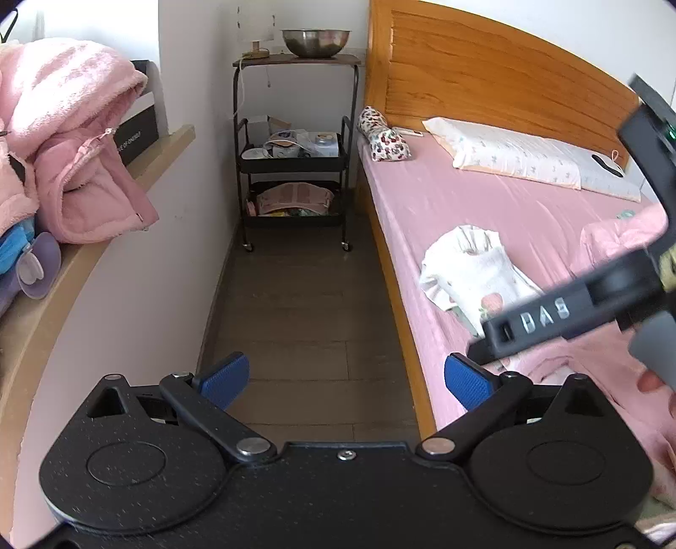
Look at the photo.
### Is pixel column 500, row 293 located more distant from the camera compared to pixel column 320, row 370? Return a boolean.
False

### What's the distance to pixel column 420, row 83 from the camera position? No need to be exact. Tell me briefly.
Somewhere near 1.4 m.

### If I'm looking through this camera, how far away is pixel column 489, row 240? No need to be exact. Tell me briefly.
Approximately 0.8 m.

